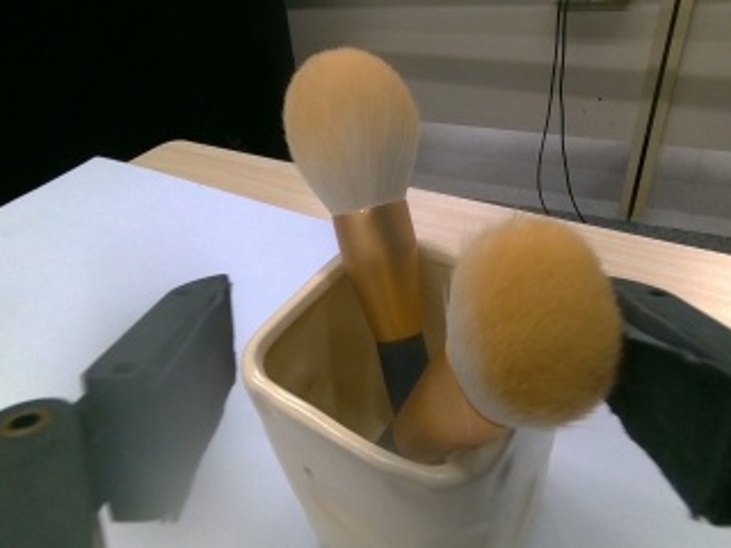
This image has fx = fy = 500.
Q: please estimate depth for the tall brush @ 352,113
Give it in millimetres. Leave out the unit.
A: 147
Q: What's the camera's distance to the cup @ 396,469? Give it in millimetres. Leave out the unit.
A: 115
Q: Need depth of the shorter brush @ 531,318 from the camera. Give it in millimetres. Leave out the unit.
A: 77
